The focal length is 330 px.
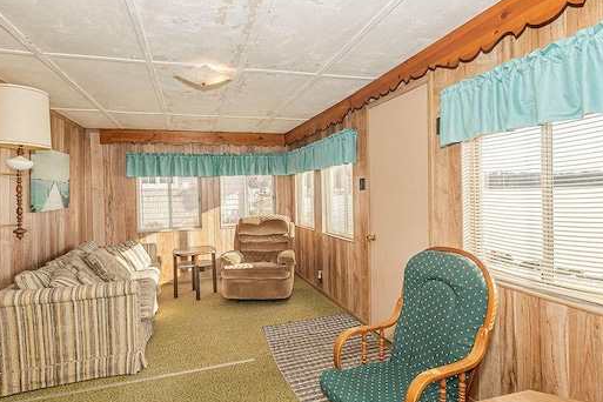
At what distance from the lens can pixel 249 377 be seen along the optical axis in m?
2.62

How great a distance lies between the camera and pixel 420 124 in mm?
2635

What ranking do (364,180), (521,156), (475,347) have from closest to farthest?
(475,347) → (521,156) → (364,180)

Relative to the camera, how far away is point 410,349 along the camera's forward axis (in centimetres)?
194

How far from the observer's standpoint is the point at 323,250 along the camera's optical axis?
473 centimetres

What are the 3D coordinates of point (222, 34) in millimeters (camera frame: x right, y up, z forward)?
(-501, 1055, 2102)

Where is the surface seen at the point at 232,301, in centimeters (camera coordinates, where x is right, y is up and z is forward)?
(-93, -135, 445)

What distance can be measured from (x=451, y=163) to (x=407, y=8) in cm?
104

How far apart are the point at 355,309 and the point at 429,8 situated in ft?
9.85

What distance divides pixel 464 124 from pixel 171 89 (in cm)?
260

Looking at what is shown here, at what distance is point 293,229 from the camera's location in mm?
5042

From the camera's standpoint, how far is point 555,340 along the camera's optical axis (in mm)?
1671

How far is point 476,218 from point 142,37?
2436 millimetres

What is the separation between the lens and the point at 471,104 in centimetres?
207

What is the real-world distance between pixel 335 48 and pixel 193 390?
269 cm

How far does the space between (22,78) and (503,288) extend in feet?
12.9

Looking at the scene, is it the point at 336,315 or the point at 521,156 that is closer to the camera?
the point at 521,156

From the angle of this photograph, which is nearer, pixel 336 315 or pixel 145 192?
pixel 336 315

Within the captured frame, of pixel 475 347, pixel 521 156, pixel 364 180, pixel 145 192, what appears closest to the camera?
pixel 475 347

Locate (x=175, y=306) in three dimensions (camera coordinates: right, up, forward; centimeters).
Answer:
(-164, -137, 431)

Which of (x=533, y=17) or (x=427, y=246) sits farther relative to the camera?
(x=427, y=246)

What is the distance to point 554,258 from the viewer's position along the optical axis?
1711 millimetres

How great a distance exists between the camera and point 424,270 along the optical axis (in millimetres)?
1967
